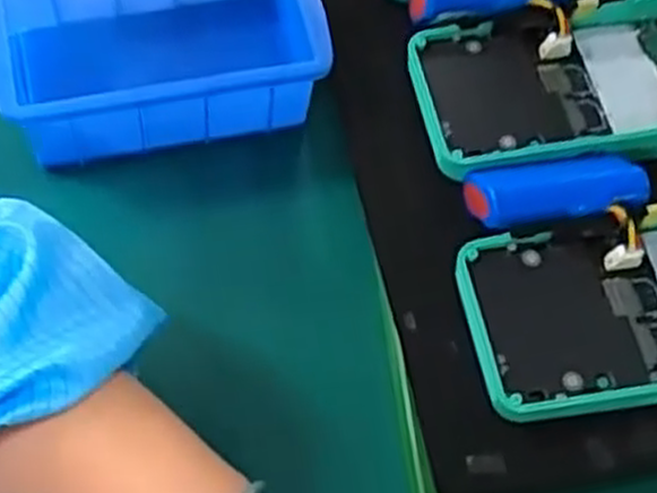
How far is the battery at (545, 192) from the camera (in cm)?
36.7
